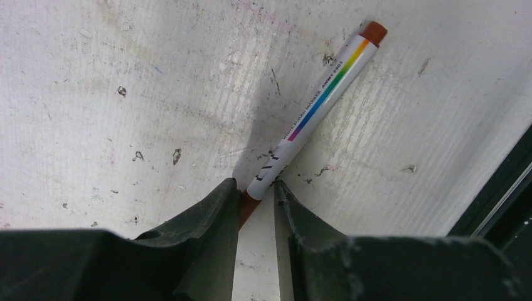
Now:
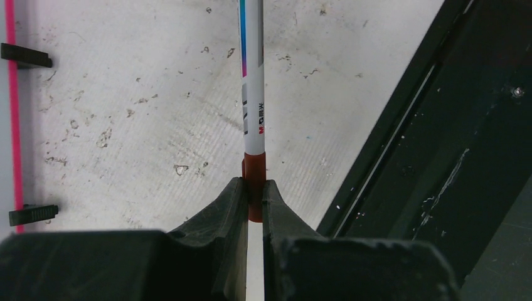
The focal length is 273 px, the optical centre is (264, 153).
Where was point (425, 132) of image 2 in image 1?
out of view
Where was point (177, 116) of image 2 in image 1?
hidden
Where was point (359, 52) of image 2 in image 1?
[411, 128]
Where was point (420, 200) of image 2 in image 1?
out of view
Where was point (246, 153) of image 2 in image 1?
moved
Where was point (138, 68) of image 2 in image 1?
[59, 191]
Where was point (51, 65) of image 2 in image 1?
out of view
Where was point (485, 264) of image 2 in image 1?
out of view
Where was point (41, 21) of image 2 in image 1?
out of view
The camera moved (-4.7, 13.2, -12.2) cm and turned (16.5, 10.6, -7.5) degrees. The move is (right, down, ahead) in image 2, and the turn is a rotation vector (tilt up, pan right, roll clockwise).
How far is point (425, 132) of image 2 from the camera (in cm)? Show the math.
Match in image 1: out of view, so can't triangulate
Depth ≈ 26.6 cm
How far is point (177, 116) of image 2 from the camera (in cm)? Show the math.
Match in image 1: hidden, so can't triangulate
Depth ≈ 26.1 cm
